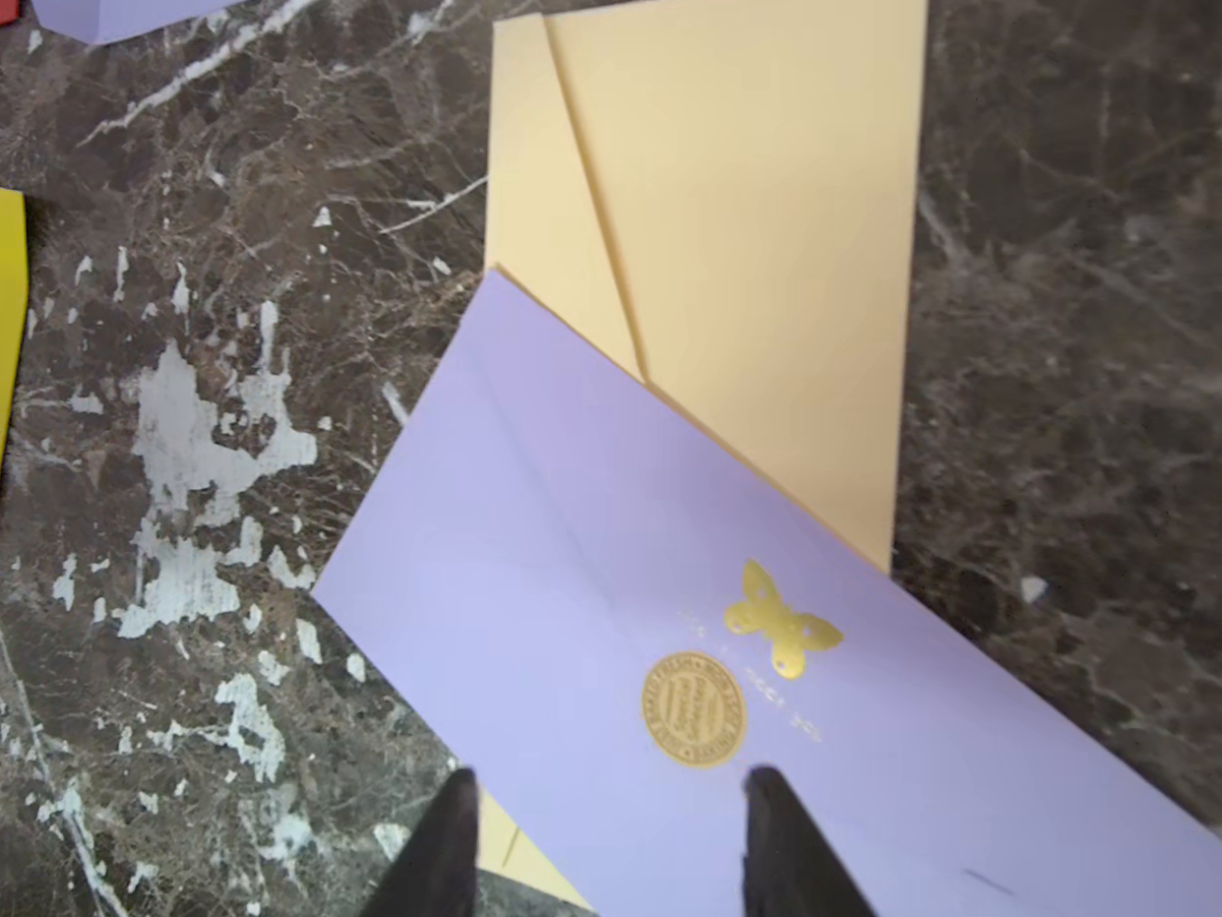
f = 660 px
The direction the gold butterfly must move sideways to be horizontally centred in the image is left.
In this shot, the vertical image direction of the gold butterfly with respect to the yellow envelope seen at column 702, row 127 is down.
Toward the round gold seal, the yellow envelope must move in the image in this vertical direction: down.
